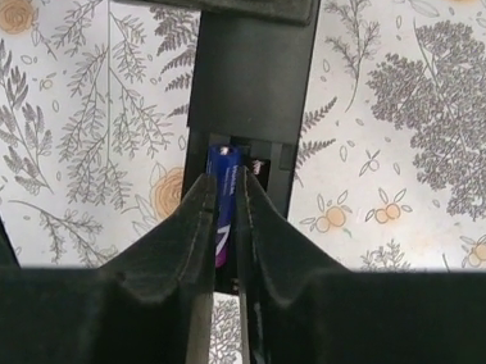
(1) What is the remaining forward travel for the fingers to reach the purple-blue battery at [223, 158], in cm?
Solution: 1.2 centimetres.
